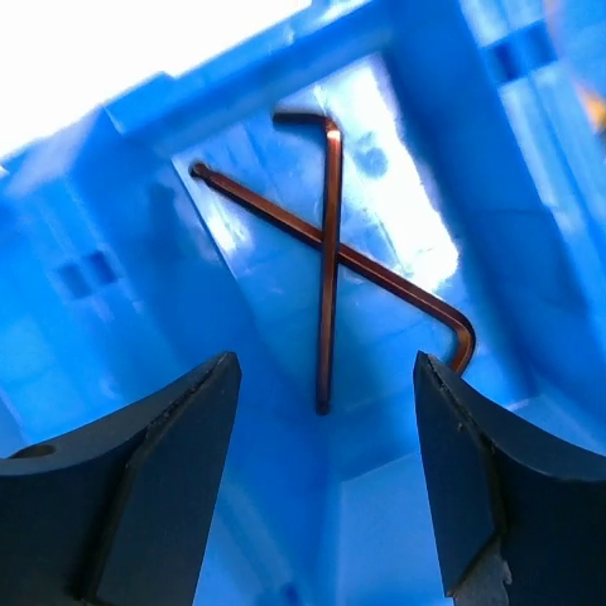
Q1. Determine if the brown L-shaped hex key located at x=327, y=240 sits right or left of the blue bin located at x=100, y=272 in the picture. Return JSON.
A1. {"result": "right"}

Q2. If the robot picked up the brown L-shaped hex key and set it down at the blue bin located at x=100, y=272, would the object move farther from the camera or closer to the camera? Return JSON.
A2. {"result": "closer"}

